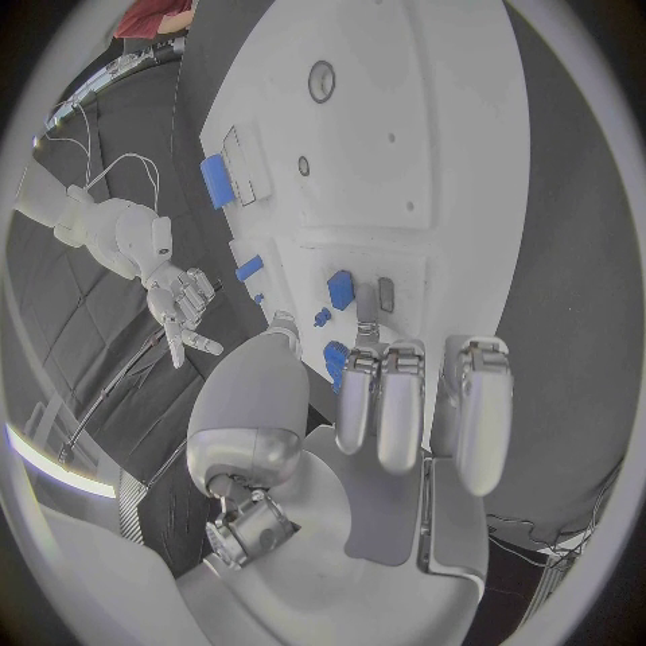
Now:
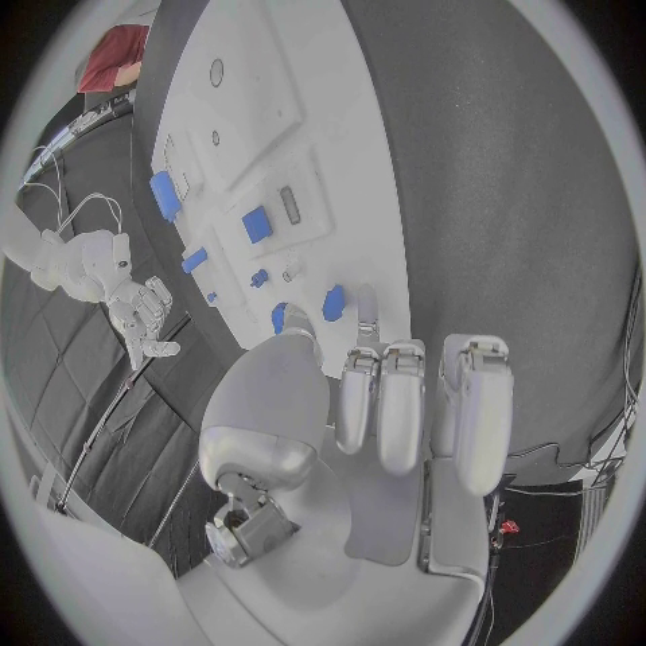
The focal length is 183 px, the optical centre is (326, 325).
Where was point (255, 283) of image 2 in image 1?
[318, 322]
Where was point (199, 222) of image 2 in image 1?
[257, 227]
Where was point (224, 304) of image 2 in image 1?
[272, 311]
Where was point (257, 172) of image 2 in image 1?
[352, 234]
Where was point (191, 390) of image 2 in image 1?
hidden
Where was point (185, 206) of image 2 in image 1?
[240, 201]
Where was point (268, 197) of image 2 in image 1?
[363, 272]
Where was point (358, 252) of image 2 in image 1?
[436, 360]
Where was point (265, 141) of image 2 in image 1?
[378, 220]
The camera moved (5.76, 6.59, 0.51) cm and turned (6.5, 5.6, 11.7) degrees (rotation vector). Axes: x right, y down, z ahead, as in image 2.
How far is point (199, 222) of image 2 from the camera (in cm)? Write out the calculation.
Match in image 1: (257, 227)
Lens distortion: too large to triangulate
Depth ~ 22.3 cm
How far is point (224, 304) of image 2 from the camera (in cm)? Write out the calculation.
Match in image 1: (272, 311)
Lens distortion: too large to triangulate
Depth ~ 28.9 cm
